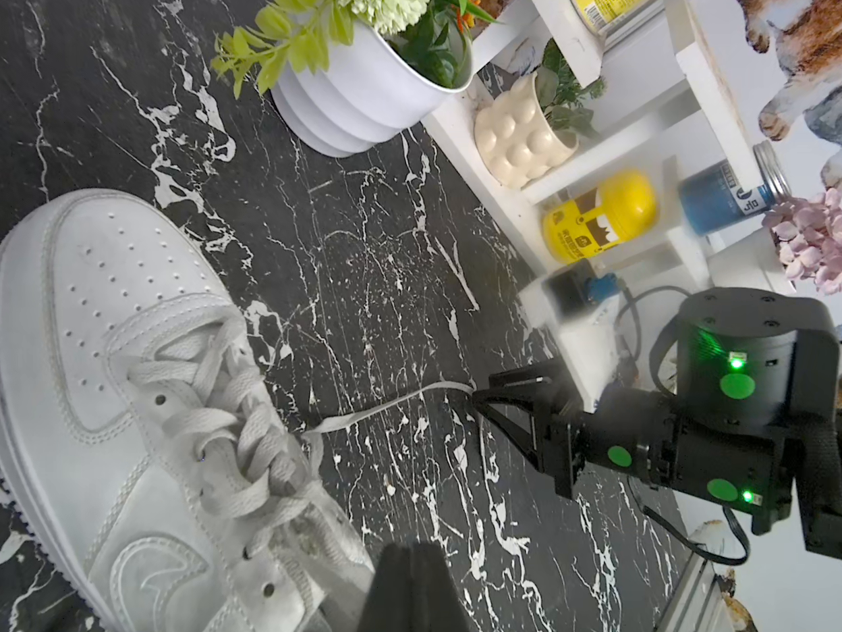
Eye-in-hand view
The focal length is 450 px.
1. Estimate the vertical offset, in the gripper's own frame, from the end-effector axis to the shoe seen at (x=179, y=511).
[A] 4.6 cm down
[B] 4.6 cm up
[A] 4.6 cm down
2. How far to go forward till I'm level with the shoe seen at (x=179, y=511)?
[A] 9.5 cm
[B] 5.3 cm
[B] 5.3 cm
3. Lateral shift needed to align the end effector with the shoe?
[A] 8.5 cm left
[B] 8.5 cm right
[A] 8.5 cm left
